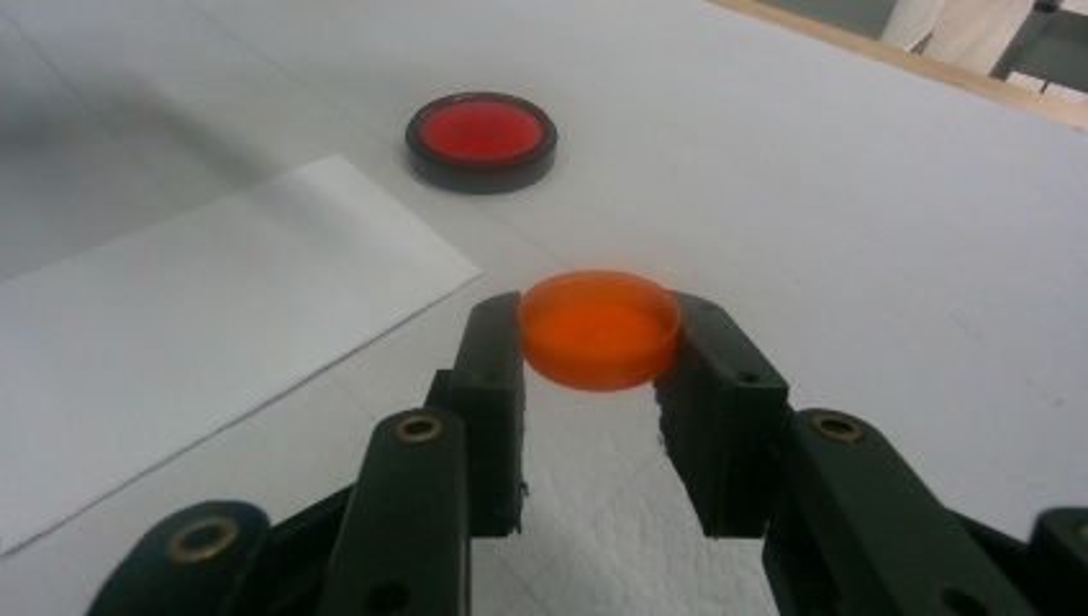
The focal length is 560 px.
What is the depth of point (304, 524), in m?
0.064
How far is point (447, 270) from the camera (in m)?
0.207
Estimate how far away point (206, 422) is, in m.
0.160
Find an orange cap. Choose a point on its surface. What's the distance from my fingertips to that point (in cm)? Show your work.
Where the fingertips would meet: pixel (587, 339), depth: about 11.2 cm
Orange cap: pixel (599, 316), depth: about 8.5 cm
Ahead = object depth - fingertip depth = 8.5 - 11.2 = -2.7 cm
Right of the fingertips: about 0.0 cm
Down from the fingertips: about -0.5 cm
Total distance = sqrt(ahead^2 + right^2 + down^2) = sqrt((-2.7)^2 + 0.0^2 + (-0.5)^2) = 2.7 cm
